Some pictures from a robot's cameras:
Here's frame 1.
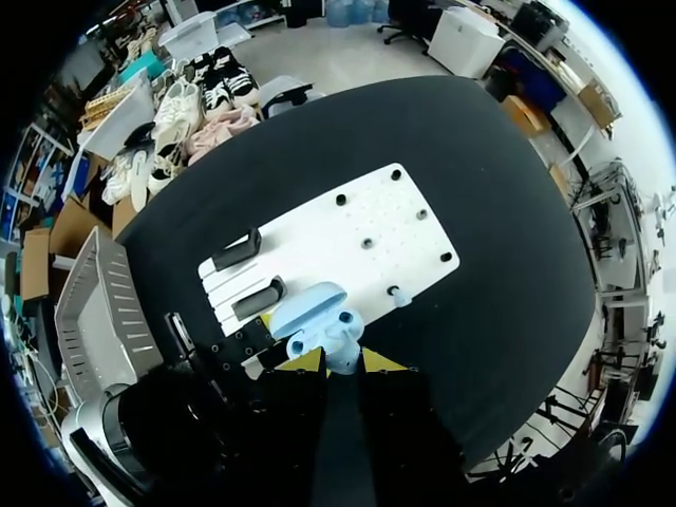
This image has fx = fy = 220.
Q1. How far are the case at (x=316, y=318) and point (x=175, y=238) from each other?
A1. 27.6 cm

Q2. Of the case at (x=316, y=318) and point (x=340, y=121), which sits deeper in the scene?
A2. point (x=340, y=121)

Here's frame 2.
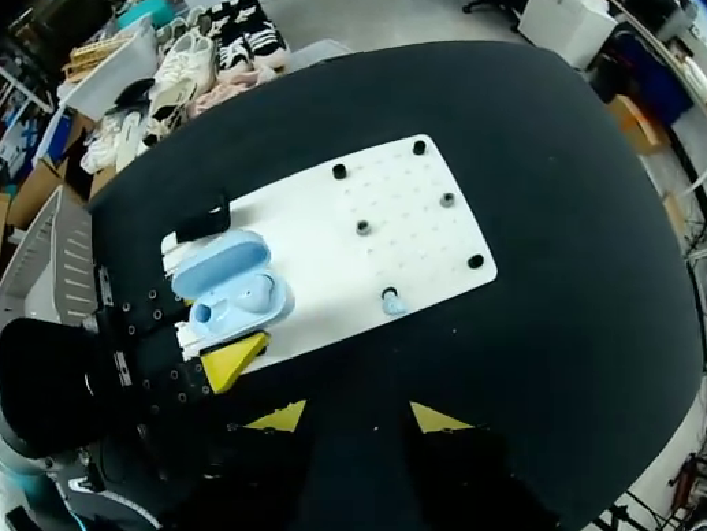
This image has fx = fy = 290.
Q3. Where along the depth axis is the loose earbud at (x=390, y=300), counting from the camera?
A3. 20.1 cm

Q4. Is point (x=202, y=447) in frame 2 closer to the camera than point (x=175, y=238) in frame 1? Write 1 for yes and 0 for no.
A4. 1

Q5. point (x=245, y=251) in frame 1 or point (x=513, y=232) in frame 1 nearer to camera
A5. point (x=245, y=251) in frame 1

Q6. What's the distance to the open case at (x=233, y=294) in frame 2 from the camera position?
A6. 12.0 cm

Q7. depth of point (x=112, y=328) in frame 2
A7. 11.5 cm

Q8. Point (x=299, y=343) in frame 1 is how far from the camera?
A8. 11.7 cm

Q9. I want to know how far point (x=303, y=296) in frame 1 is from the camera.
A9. 11.6 cm

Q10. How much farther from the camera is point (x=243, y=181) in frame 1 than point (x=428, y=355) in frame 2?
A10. 4.1 cm

